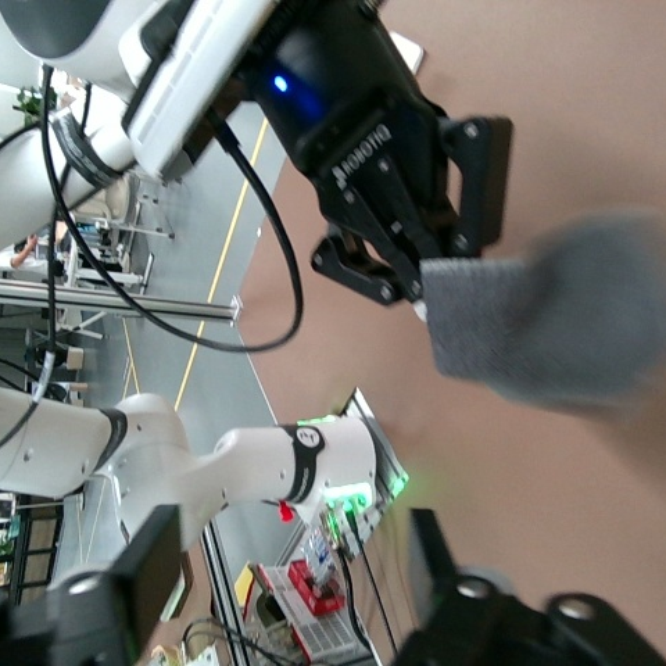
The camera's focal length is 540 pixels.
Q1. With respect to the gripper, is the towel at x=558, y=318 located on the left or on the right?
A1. From what I can see, right.

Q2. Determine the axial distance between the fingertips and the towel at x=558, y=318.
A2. 11.8 cm more.

